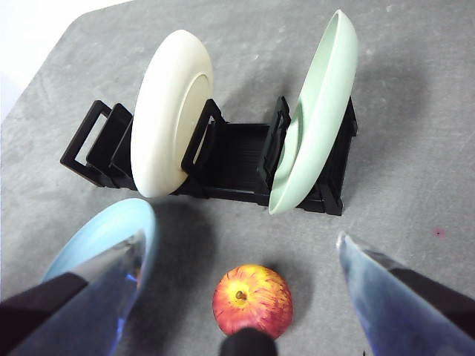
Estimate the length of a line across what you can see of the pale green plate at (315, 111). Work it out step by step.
Actual span: about 16.1 cm
Edge pixels: (286, 210), (350, 21)
Apparent span = sqrt((350 - 286)^2 + (210 - 21)^2) = 200 px
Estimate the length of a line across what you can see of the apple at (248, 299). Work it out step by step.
Actual span: about 7.4 cm
Edge pixels: (213, 297), (292, 303)
Apparent span = sqrt((292 - 213)^2 + (303 - 297)^2) = 79 px
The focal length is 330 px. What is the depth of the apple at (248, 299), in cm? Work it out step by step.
Depth = focal length * actual span / apparent span = 330 * 7.4 / 79 = 30.9 cm
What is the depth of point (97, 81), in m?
0.724
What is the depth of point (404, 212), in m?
0.340
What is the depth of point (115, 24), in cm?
82.6
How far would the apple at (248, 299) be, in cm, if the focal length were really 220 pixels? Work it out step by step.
Depth = focal length * actual span / apparent span = 220 * 7.4 / 79 = 20.6 cm
